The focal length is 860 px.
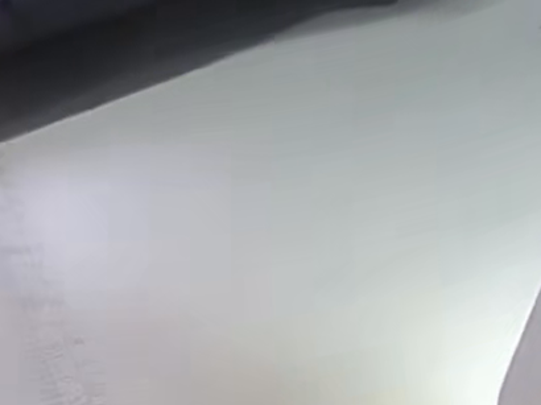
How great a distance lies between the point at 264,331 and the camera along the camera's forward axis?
29.2 centimetres

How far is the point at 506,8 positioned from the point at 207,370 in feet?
0.842

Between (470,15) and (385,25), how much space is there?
1.64 inches

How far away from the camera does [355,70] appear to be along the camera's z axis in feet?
1.444

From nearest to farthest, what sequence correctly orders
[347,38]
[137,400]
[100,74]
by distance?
[137,400] → [100,74] → [347,38]

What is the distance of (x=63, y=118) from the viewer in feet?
1.302

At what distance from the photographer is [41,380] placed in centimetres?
28.2

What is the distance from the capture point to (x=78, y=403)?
27.8cm

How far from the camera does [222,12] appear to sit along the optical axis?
1.354 feet

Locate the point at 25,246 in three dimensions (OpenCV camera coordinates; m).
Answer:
(-0.095, 0.017, 0.332)

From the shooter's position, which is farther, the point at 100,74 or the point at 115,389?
the point at 100,74

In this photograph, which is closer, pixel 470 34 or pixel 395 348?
pixel 395 348

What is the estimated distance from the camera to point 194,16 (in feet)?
1.336

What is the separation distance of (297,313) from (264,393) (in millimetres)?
34

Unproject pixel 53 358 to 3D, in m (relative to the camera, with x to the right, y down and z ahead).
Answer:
(-0.075, 0.054, 0.290)

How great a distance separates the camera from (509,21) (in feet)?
1.445

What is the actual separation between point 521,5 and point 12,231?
269 mm

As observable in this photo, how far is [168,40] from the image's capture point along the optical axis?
0.403 m

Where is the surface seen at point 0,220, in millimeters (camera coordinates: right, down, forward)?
(-107, 7, 339)

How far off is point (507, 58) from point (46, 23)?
224 millimetres

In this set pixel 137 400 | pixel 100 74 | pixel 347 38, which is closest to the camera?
pixel 137 400

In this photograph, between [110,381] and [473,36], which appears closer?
[110,381]

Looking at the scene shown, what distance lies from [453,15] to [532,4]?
38 mm
